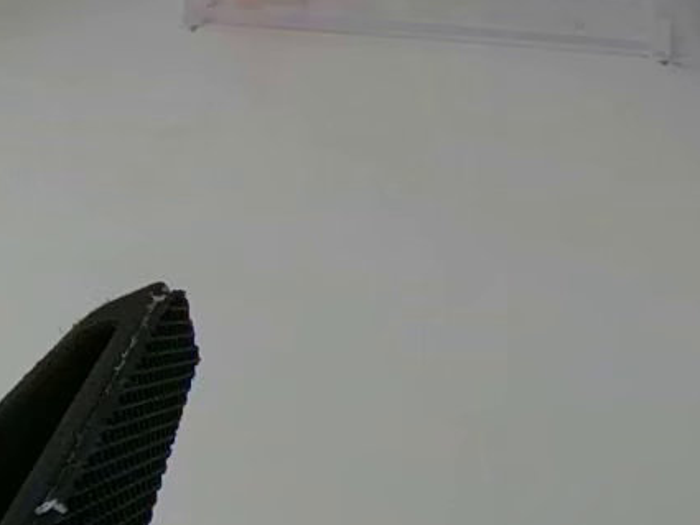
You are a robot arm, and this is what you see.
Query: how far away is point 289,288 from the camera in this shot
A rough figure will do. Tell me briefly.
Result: It's about 14 inches away.
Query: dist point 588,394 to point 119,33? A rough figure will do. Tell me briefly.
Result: Roughly 13 inches in a straight line.
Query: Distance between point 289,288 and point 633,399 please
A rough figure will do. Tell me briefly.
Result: Roughly 5 inches in a straight line.
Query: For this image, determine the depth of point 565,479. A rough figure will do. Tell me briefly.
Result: 11 inches or so.
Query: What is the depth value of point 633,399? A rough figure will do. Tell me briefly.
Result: Its depth is about 12 inches.
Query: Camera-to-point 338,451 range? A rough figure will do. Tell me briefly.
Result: Somewhere near 12 inches.
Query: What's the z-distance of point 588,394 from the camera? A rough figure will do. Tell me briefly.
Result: I'd estimate 12 inches.
